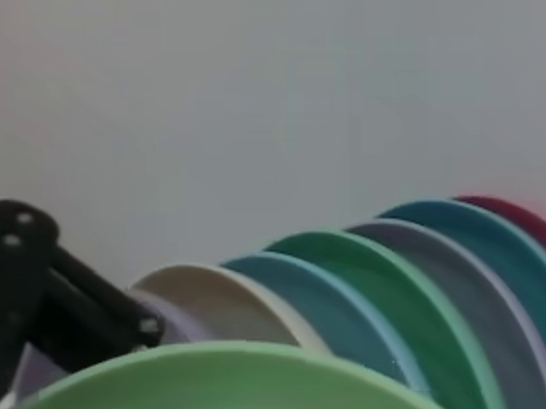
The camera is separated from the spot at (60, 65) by 75.7 cm.
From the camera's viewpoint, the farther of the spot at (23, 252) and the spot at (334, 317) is the spot at (334, 317).
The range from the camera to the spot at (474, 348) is 42.9 cm.
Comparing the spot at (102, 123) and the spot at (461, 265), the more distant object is the spot at (102, 123).
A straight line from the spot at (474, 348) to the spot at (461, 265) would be 4.4 cm long.
